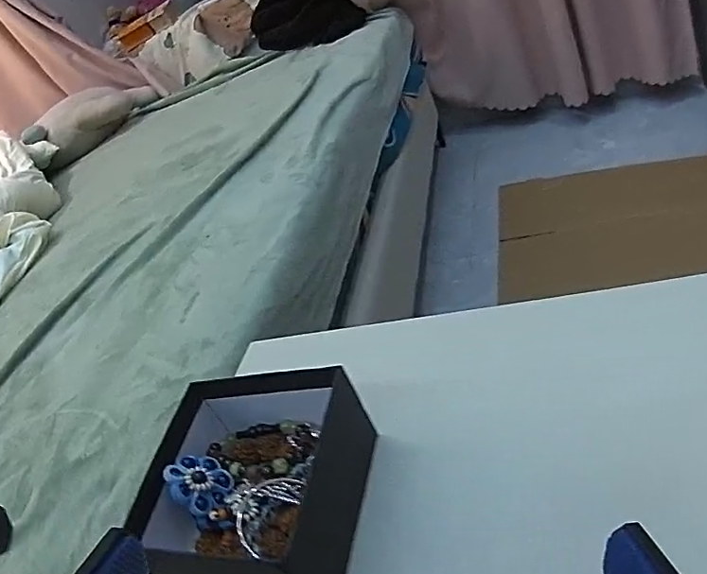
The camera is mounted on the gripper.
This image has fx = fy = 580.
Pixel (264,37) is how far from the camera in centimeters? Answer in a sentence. The distance from the camera to pixel (264,37) is 148.5 centimetres.
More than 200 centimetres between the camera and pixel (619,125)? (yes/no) no
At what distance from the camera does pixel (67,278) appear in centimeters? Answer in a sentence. Pixel (67,278) is at a depth of 81.1 centimetres.
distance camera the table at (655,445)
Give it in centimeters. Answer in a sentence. The z-distance from the camera to the table at (655,445) is 25.7 centimetres.
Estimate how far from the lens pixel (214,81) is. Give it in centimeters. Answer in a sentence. Relative to the camera, pixel (214,81) sits at a depth of 152.5 centimetres.
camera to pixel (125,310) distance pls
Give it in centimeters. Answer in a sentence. In camera coordinates, pixel (125,310) has a depth of 62.0 centimetres.
